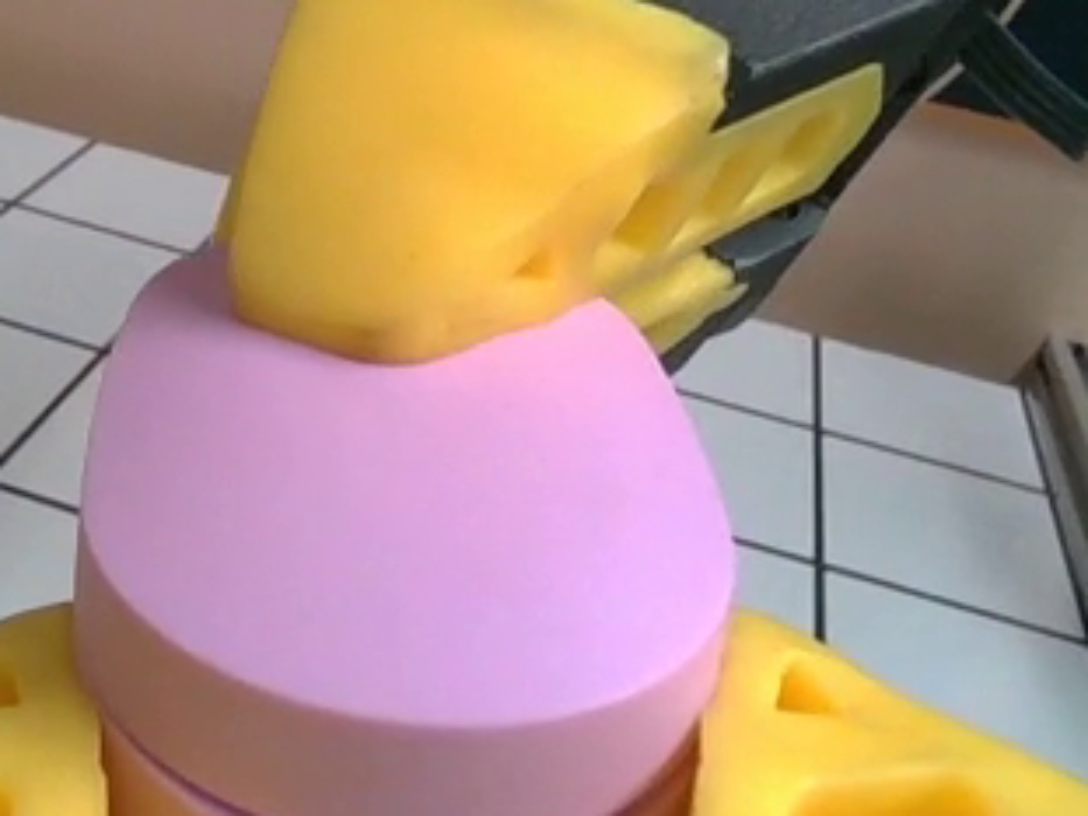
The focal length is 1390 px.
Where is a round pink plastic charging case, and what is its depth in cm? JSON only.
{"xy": [404, 607], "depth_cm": 7.1}
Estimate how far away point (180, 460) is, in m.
0.080
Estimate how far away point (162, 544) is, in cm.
7.4
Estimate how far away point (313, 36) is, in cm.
10.3
